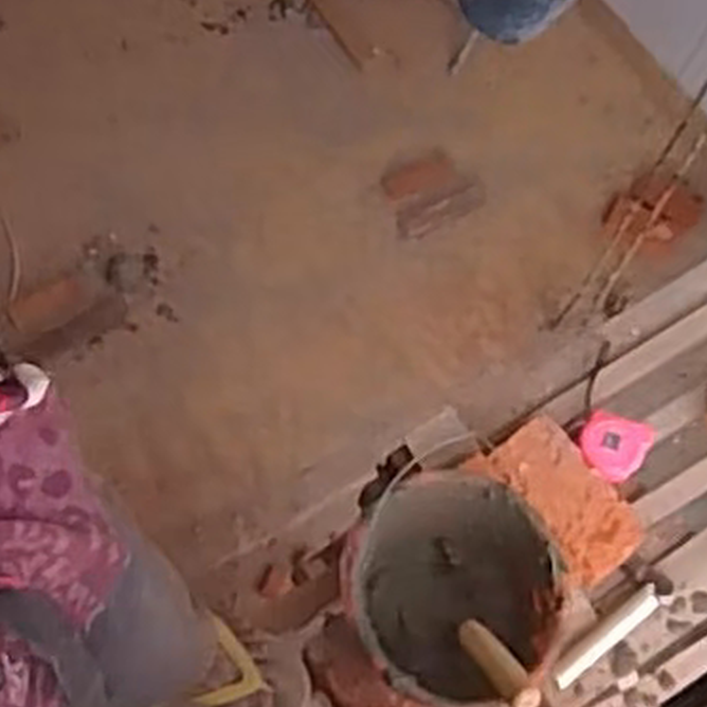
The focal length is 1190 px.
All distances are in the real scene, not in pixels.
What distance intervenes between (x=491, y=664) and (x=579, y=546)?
0.331 m

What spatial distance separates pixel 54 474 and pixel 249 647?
2.929 feet

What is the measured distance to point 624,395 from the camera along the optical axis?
1.718 m

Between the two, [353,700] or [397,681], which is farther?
[353,700]

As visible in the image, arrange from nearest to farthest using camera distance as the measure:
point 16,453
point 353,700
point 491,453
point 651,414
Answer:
point 16,453, point 353,700, point 491,453, point 651,414

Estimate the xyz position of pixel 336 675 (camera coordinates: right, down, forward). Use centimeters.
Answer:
(-2.1, 37.8, 140.1)

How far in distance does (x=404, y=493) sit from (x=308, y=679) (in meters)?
0.251

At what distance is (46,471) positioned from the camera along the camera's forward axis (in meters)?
0.551

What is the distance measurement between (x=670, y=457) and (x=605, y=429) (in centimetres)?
13.1

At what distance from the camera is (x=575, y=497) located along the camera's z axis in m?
1.544

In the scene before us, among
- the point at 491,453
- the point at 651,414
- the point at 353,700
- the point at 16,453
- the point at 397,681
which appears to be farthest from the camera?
the point at 651,414

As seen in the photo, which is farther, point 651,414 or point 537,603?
point 651,414

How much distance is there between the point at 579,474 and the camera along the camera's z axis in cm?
156.0

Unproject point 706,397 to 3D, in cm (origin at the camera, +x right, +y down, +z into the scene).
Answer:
(50.1, 6.2, 172.3)

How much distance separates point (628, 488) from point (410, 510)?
0.431 metres

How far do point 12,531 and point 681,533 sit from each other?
50.97 inches

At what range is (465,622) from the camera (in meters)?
1.338

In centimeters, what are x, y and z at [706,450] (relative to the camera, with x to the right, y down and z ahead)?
(49.1, 13.5, 169.1)

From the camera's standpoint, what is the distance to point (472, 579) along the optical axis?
139.9 cm

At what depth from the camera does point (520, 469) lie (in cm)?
154.8

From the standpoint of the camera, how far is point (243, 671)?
1.372 meters

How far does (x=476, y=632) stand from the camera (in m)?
1.296

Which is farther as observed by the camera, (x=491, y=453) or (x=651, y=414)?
(x=651, y=414)
